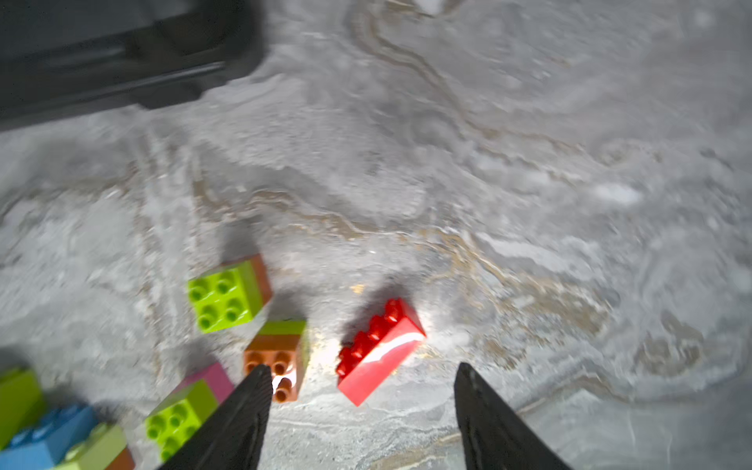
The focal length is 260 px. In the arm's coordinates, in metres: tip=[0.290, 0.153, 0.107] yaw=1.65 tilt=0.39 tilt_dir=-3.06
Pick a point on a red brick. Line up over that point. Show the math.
Red brick: at (380, 349)
Going straight down, the gripper lands at: (366, 293)
Gap right in the image ≈ 0.009 m
Gap up in the image ≈ -0.025 m
Image right, in the arm's axes = (cos(yaw), sin(yaw)) = (cos(1.65), sin(1.65)) = (-0.079, 0.997)
Image up, in the arm's axes = (-sin(yaw), cos(yaw)) = (-0.997, -0.079)
Move = gap right × image right + gap up × image up = 0.009 × (-0.079, 0.997) + (-0.025) × (-0.997, -0.079) = (0.024, 0.011) m
New position = tip + move = (0.290, 0.153) + (0.024, 0.011) = (0.314, 0.164) m
Distance to move = √(0.024² + 0.011²) = 0.026 m
Already lined up (within 0.02 m)? 0.026 ≥ 0.02, so no
